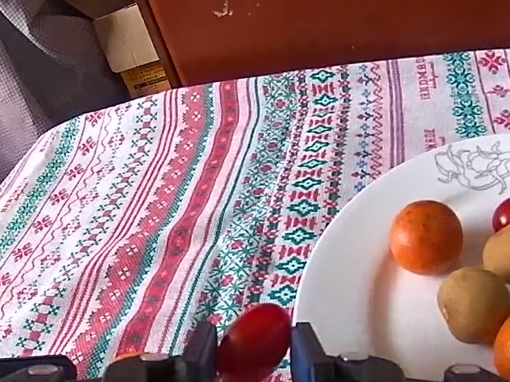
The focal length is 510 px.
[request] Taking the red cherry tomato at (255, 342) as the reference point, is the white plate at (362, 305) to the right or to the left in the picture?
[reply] right
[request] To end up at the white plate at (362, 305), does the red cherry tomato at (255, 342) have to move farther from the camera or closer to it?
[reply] farther
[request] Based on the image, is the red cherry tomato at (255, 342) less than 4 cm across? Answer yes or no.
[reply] yes
